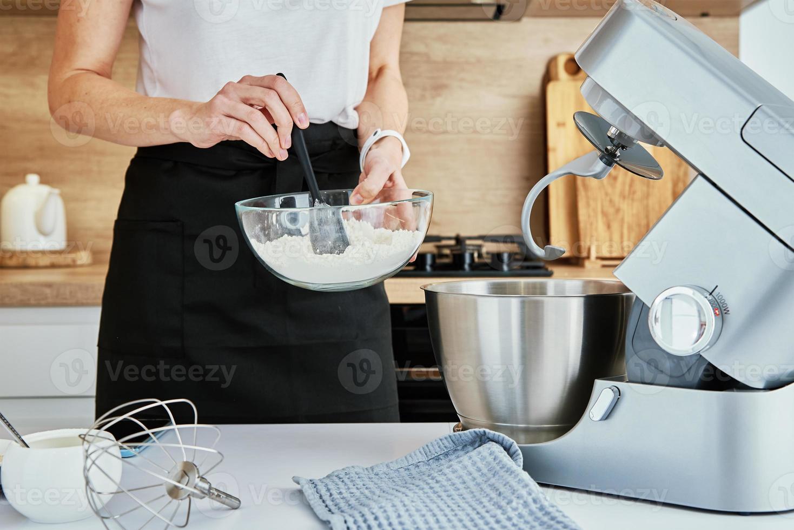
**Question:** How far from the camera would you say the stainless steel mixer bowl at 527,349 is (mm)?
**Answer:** 1154mm.

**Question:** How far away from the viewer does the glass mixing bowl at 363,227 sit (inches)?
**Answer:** 51in.

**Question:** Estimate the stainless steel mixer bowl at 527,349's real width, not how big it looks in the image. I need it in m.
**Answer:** 0.20m.

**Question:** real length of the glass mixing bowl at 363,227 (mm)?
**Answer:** 214mm.

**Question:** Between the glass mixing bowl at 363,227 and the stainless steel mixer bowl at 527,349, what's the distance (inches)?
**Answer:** 10in.

